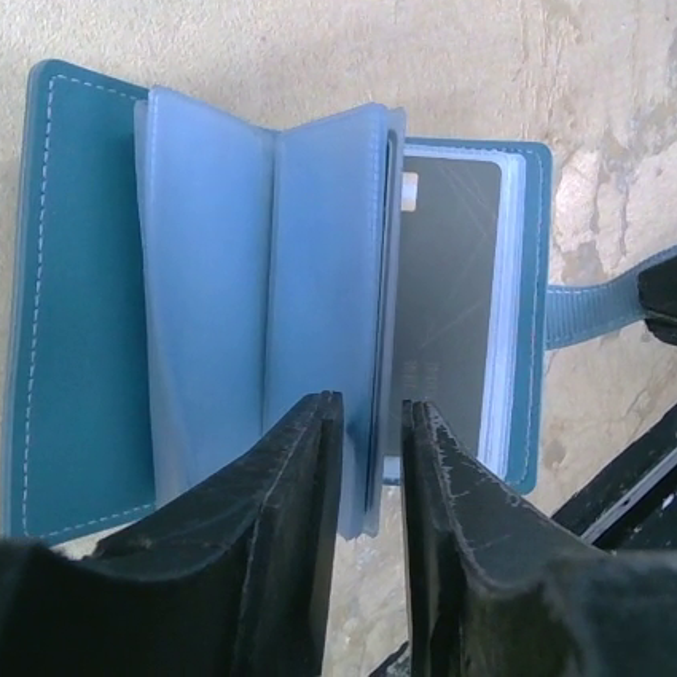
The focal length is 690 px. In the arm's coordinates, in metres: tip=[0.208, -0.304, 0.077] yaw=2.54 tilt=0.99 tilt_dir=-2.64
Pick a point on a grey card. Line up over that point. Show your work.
Grey card: pixel (445, 266)
Going straight down, the gripper lands at: (362, 409)
Gap right in the image ~ 0.041 m
Gap up in the image ~ 0.034 m
Image right, in the arm's axes = (cos(yaw), sin(yaw)) = (cos(2.54), sin(2.54)) = (-0.824, 0.566)
Image up, in the arm's axes = (-sin(yaw), cos(yaw)) = (-0.566, -0.824)
Move = gap right * image right + gap up * image up = 0.041 * (-0.824, 0.566) + 0.034 * (-0.566, -0.824) = (-0.053, -0.005) m
Goal = tip + move = (0.208, -0.304) + (-0.053, -0.005) = (0.155, -0.309) m
Distance to move = sqrt((-0.053)**2 + (-0.005)**2) = 0.053 m
Lined up before the move (within 0.02 m)? 0.053 >= 0.02, so no
